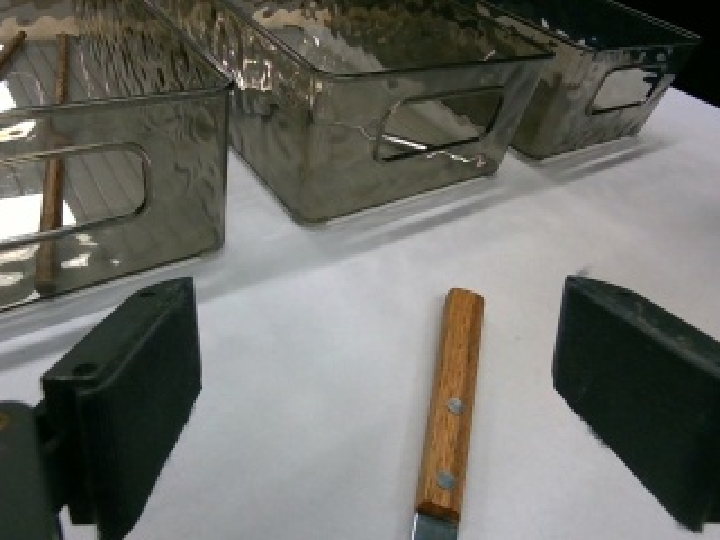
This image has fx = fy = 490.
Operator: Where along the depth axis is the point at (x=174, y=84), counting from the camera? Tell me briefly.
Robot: From the viewpoint of this photo, the point at (x=174, y=84) is 212 millimeters away.
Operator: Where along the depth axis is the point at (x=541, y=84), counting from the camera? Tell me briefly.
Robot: From the viewpoint of this photo, the point at (x=541, y=84) is 312 millimeters away.
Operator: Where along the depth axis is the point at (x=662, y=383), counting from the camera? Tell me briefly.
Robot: From the viewpoint of this photo, the point at (x=662, y=383) is 72 millimeters away.
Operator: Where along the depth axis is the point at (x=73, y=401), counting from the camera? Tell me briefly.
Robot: From the viewpoint of this photo, the point at (x=73, y=401) is 59 millimeters away.
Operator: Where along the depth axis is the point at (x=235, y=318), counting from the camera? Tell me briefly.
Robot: From the viewpoint of this photo, the point at (x=235, y=318) is 192 millimeters away.
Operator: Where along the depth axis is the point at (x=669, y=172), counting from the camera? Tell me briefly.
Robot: From the viewpoint of this photo, the point at (x=669, y=172) is 370 millimeters away.
